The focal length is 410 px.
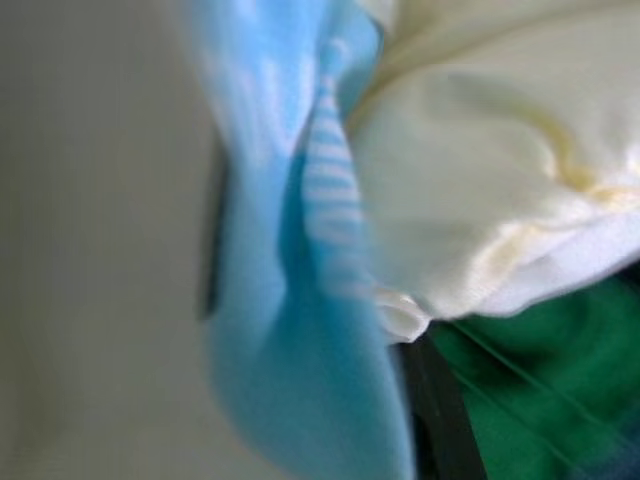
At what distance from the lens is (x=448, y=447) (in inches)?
2.61

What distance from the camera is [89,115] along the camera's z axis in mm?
111

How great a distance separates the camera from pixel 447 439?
0.067 meters

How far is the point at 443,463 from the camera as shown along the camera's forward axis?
65mm
